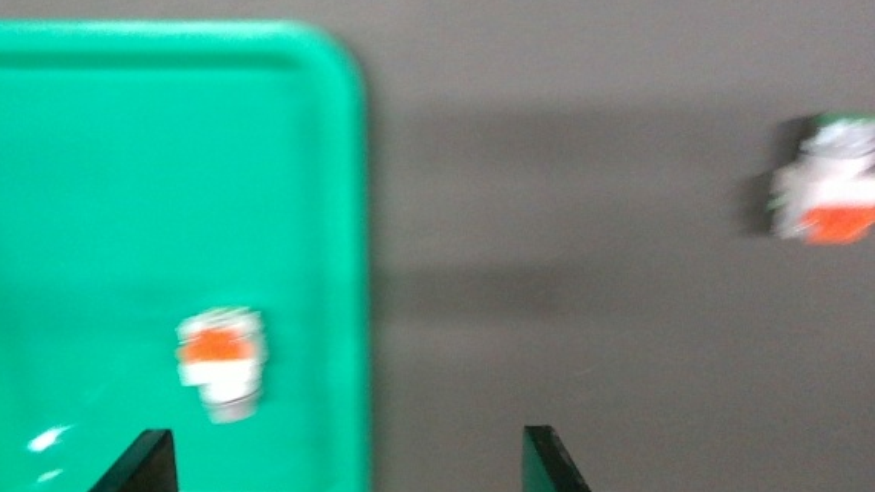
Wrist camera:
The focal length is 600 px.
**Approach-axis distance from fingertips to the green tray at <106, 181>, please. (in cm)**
17.2

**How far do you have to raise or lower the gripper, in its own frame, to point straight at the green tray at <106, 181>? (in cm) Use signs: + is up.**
8.1

